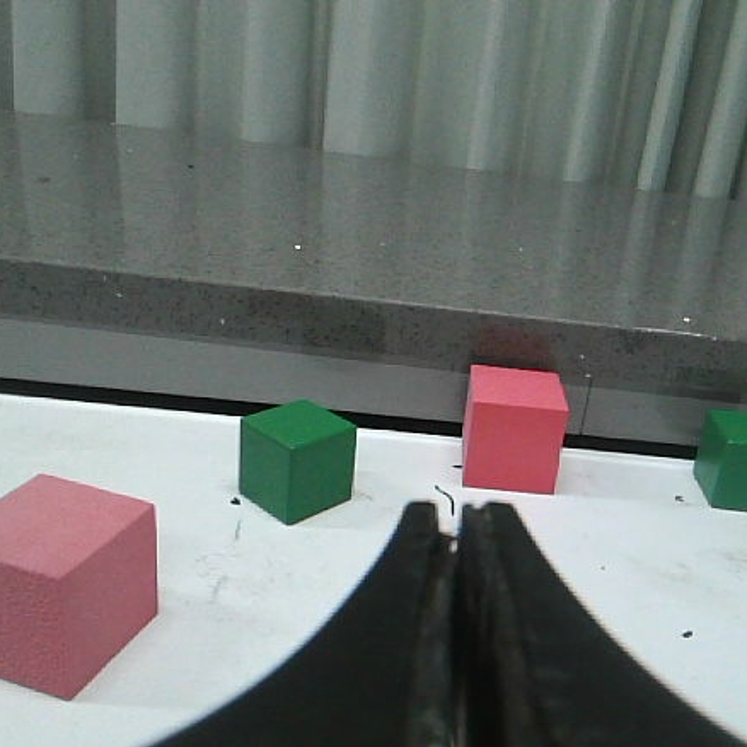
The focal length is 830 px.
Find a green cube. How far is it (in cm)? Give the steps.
Pixel: (299, 447)
Opposite edges: (297, 401), (297, 521)
Size in the image = 521 − 401 = 120 px
Real size ≈ 7.0 cm
Depth = focal length × real size / size in the image = 830 × 7.0 / 120 = 48.4 cm
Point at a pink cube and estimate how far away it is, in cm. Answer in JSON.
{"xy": [48, 572], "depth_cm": 31.4}
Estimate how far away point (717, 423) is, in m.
0.55
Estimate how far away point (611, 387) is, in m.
0.58
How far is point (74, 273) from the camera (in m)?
0.54
